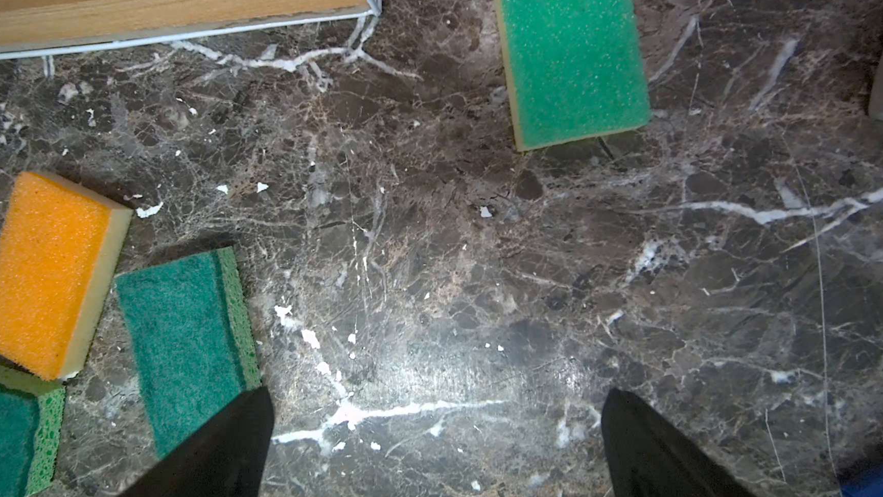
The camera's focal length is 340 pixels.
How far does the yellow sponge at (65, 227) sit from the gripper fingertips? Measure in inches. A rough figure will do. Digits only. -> 11
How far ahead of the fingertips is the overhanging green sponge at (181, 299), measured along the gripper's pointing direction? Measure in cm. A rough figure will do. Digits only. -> 11
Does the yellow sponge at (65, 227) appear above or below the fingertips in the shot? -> above
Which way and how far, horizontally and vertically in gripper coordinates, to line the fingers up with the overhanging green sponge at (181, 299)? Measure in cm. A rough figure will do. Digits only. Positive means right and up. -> -16, -6
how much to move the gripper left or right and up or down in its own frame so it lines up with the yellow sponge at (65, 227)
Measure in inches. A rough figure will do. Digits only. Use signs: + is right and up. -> -10, -1
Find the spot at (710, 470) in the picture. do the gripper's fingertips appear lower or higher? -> higher
